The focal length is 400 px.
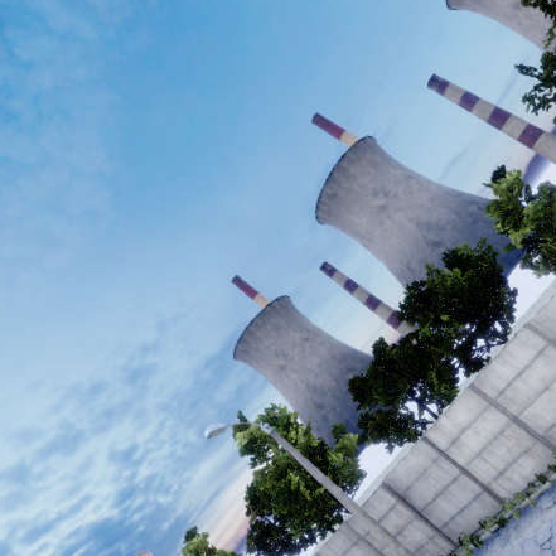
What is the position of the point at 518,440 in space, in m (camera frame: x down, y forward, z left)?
(5.70, 12.99, -8.43)

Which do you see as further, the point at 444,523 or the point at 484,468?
the point at 444,523

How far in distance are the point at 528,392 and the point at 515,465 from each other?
284 cm

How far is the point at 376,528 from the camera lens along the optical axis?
49.2ft

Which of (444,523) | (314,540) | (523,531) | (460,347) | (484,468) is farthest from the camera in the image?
(314,540)

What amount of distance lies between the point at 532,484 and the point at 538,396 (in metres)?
3.17

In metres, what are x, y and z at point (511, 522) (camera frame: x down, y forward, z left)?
(8.34, 12.53, -7.95)

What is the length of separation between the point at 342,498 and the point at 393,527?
8.91 feet

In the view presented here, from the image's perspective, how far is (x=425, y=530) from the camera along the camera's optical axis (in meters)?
15.2

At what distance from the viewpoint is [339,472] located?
818 inches

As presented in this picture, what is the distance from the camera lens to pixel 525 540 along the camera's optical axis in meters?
11.2

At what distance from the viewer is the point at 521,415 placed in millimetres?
12838

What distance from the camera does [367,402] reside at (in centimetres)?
1932

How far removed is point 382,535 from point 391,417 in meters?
5.15

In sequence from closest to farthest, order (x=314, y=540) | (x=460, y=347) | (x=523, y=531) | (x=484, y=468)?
1. (x=523, y=531)
2. (x=484, y=468)
3. (x=460, y=347)
4. (x=314, y=540)

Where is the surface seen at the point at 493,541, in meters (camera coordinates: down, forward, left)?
(9.09, 12.71, -7.44)

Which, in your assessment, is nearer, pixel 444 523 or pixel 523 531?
pixel 523 531

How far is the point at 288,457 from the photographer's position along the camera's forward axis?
21503 millimetres

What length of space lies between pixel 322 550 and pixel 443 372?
10.2m

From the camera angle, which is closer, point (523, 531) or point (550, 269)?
point (523, 531)

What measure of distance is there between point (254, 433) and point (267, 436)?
1.15 meters

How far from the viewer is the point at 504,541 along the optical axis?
12.1 meters

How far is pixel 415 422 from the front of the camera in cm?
1851
